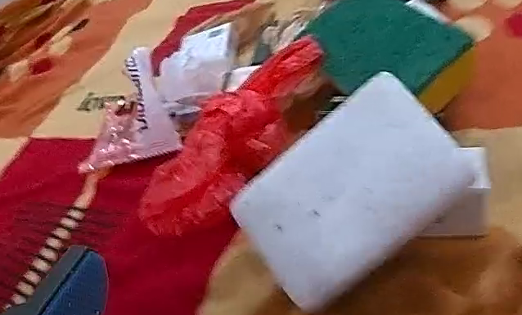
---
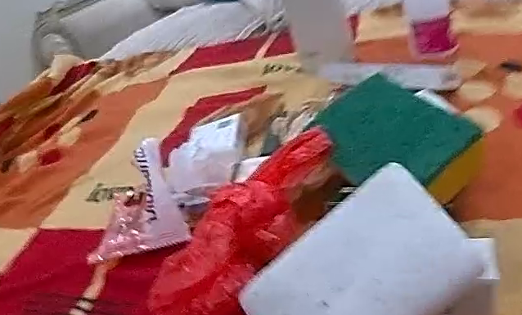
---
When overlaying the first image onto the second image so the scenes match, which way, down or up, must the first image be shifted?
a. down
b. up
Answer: a. down
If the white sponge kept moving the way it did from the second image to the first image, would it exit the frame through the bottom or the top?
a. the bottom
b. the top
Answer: b. the top
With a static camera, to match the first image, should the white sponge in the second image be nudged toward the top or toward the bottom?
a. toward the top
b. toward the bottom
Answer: a. toward the top
